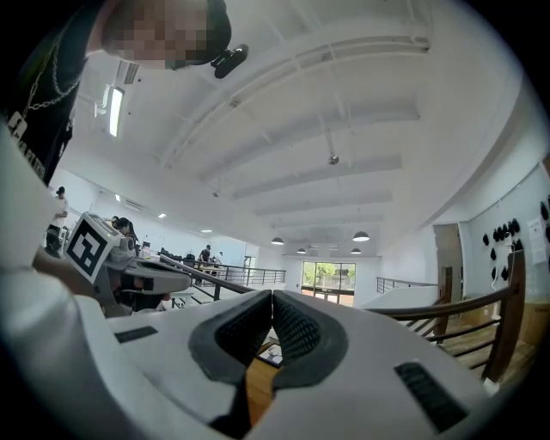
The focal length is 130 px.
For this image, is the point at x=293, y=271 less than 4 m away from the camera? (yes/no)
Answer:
No.
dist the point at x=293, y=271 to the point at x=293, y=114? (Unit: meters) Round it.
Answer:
6.3 m.
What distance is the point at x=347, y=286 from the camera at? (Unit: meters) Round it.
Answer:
5.6 m.
